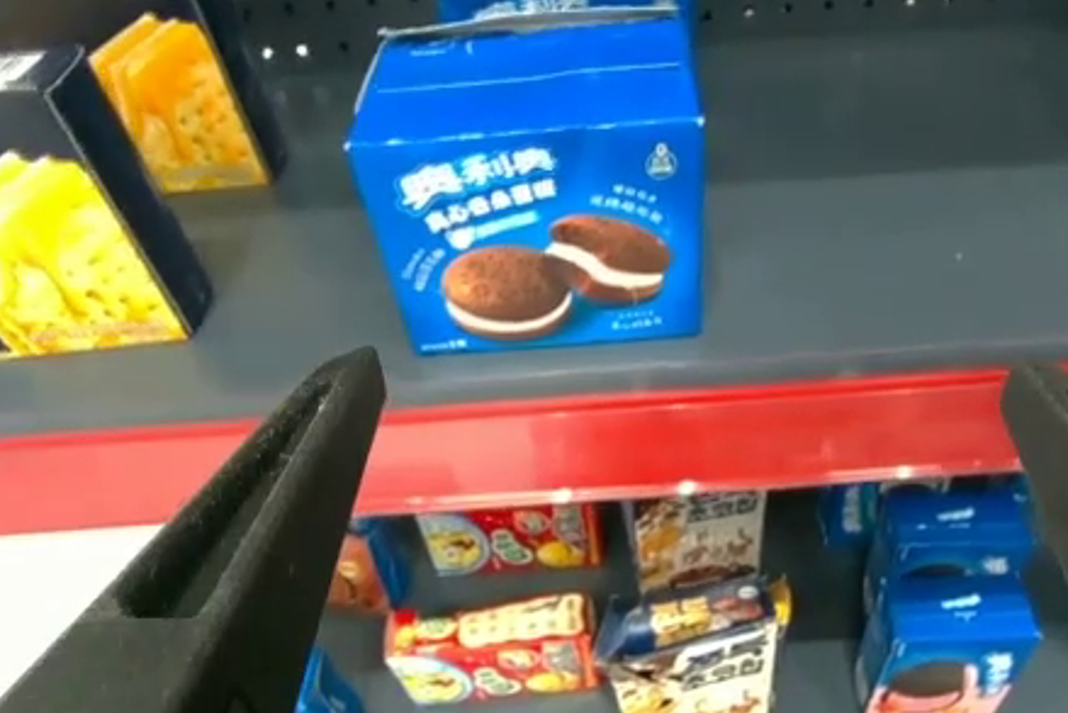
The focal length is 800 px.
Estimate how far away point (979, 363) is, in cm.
27.8
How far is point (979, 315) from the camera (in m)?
0.286
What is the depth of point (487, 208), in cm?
24.2
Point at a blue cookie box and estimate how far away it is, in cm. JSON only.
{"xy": [546, 113], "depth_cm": 23.0}
